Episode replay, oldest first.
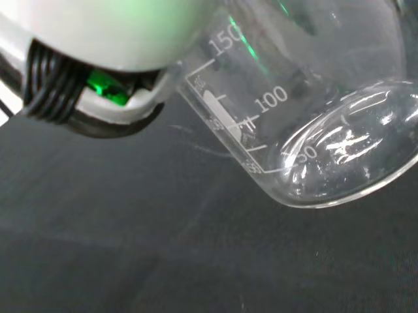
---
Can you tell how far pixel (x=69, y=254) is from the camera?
Approx. 286 mm

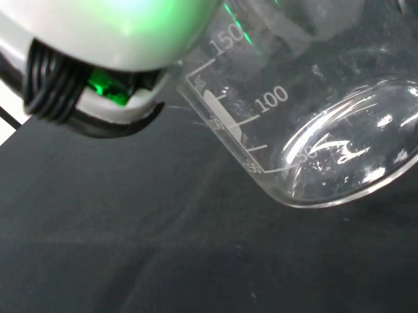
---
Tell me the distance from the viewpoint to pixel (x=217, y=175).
Approx. 222 mm

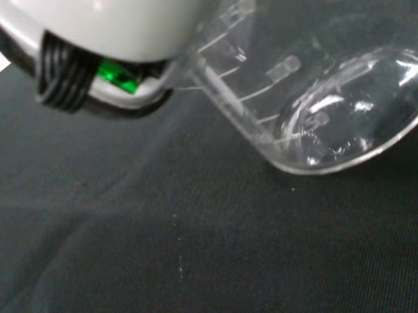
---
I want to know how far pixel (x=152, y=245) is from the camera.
Approx. 146 mm

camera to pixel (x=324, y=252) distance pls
Approx. 110 mm

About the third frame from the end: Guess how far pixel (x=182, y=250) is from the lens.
Approx. 240 mm

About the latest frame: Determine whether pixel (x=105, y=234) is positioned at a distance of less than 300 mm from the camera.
Yep

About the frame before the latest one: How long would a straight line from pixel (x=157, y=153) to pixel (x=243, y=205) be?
Approx. 112 mm

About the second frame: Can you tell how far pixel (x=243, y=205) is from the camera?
Approx. 190 mm

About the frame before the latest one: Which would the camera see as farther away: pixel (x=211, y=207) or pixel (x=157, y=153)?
Pixel (x=157, y=153)

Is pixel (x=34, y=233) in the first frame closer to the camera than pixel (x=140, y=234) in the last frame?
Nope

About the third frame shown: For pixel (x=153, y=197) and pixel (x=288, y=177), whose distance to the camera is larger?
Pixel (x=153, y=197)

